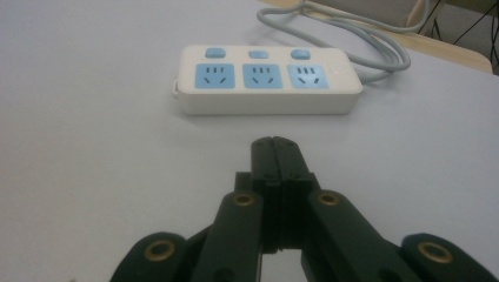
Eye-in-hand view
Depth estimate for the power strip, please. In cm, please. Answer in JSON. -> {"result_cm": 22.8}
